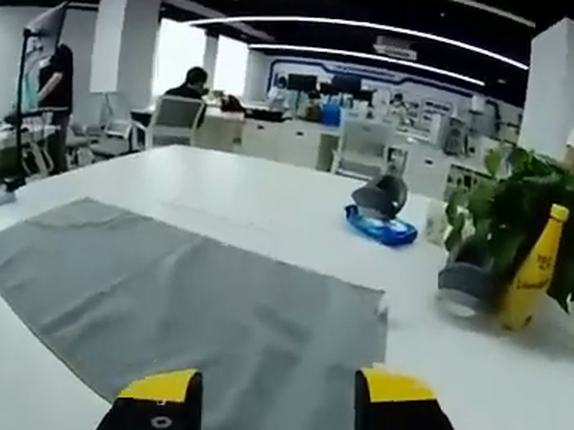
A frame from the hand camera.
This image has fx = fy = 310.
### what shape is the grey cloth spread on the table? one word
Rectangular

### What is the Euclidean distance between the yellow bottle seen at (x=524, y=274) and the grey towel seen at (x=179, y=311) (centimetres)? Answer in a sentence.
I'd say 48.9 cm.

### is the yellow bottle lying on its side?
No, it's standing upright.

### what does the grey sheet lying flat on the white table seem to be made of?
Some kind of fabric

